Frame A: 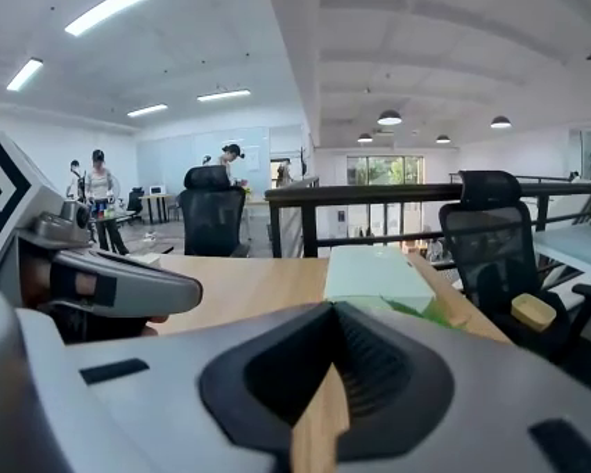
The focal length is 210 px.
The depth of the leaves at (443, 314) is 0.4 metres.
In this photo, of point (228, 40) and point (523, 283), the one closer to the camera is point (523, 283).
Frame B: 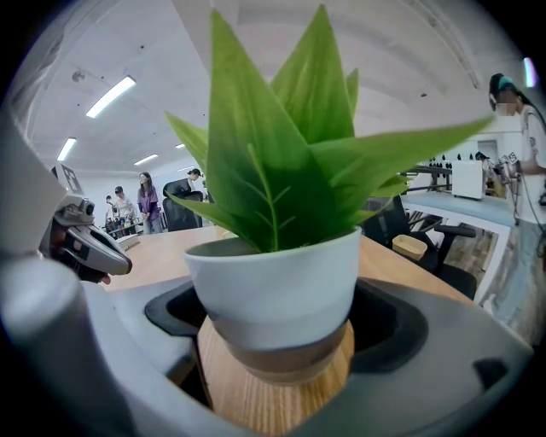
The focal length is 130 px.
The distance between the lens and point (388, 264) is 0.2 metres.
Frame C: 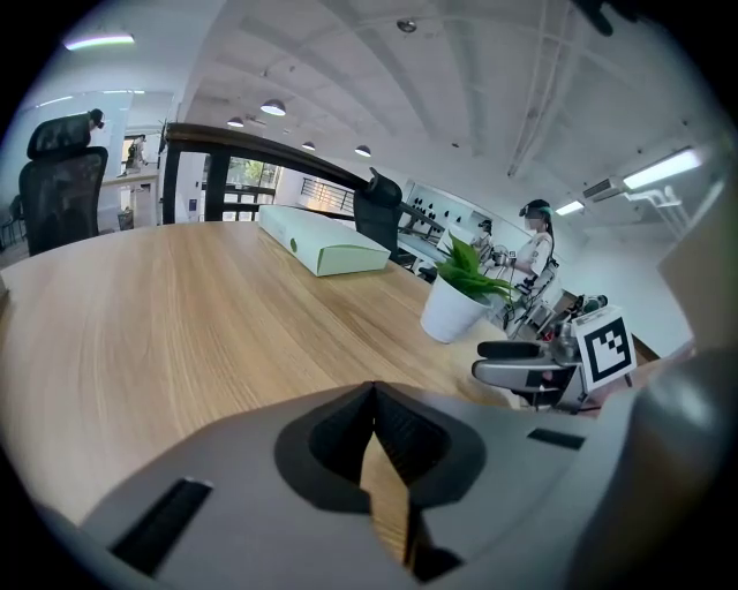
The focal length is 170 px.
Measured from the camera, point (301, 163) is 0.5 metres away.
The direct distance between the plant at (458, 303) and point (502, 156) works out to 5.8 metres.
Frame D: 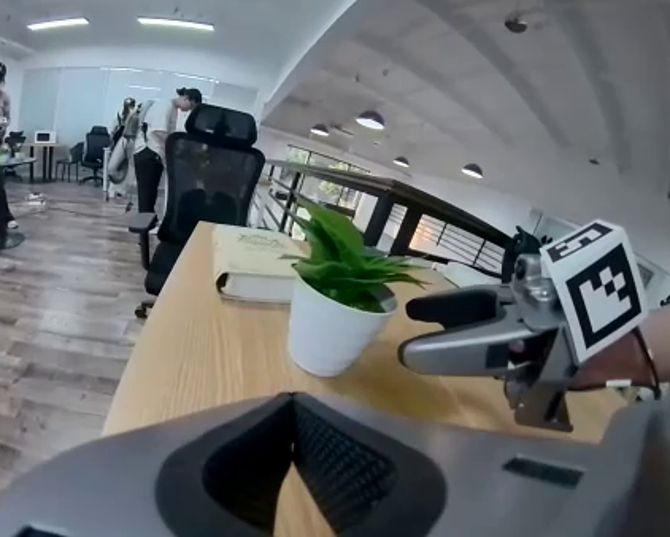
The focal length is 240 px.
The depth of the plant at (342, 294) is 0.2 metres.
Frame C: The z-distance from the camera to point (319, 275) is 0.3 metres.
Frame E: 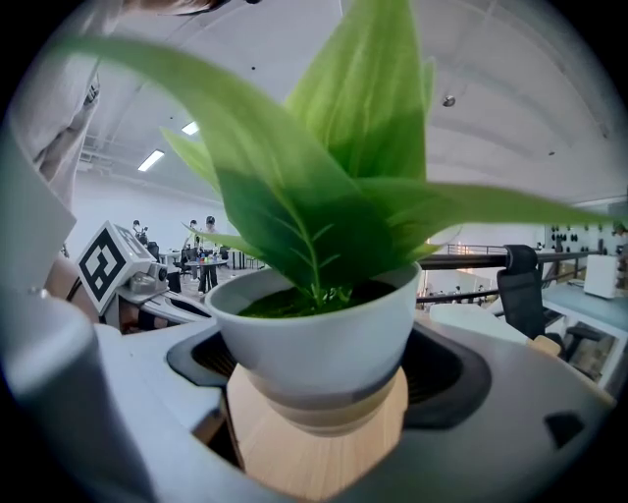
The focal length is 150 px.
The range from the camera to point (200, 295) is 2.6 metres.
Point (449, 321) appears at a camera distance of 0.4 metres.
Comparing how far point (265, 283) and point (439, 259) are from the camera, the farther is point (439, 259).
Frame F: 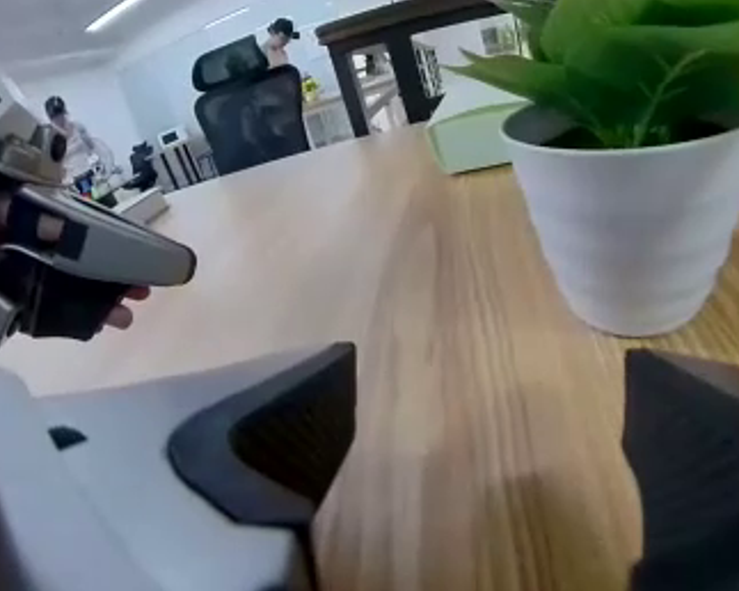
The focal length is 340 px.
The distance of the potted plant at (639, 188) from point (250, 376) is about 0.1 metres.
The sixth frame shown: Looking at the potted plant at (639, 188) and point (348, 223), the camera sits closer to the potted plant at (639, 188).
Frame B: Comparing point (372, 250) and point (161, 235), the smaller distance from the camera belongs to point (372, 250).
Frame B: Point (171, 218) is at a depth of 1.2 metres.
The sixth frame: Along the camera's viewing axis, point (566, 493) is 0.1 metres out.
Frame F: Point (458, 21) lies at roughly 0.6 metres from the camera.
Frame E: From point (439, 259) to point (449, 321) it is 0.4 metres.
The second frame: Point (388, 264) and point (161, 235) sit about 1.0 metres from each other.
